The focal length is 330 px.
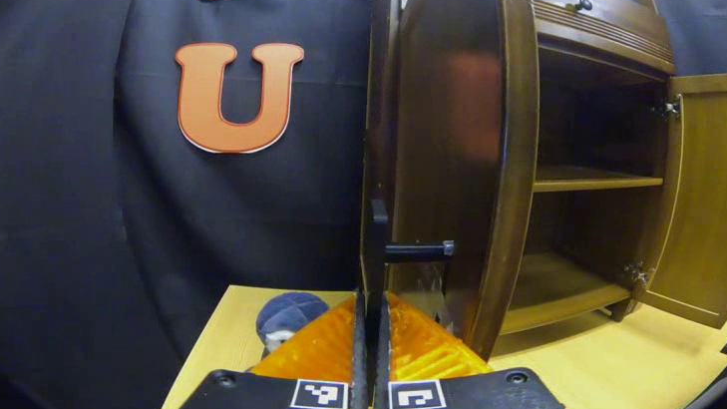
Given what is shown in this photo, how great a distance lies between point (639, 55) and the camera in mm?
315

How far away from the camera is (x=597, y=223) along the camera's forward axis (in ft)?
1.956

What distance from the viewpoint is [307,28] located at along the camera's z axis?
63.7 centimetres

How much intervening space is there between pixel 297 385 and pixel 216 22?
31.73 inches

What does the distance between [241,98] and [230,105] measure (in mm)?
31

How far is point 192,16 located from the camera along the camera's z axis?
556mm

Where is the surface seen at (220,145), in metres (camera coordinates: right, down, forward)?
(-0.319, -0.139, 0.648)

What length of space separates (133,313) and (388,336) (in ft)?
2.512

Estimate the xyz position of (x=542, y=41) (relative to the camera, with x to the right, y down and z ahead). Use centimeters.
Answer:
(23.6, -23.4, 31.8)

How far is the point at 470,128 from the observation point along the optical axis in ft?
0.527

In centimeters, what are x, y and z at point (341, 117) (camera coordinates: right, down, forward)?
(-5.1, -22.3, 69.6)

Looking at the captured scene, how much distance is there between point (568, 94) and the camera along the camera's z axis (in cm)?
64.2

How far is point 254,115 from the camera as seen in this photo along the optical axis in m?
0.658

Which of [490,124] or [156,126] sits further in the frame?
[156,126]

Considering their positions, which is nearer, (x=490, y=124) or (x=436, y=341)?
(x=436, y=341)

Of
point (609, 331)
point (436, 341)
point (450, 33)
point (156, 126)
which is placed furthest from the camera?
point (156, 126)

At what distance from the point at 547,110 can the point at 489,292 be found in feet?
2.293

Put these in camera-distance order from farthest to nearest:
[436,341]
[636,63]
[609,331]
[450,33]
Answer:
[609,331]
[636,63]
[450,33]
[436,341]

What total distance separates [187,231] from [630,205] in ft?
3.219

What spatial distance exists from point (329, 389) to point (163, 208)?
2.425 feet

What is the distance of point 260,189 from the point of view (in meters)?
0.695

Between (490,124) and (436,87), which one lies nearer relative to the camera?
(490,124)

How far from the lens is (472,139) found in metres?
0.158
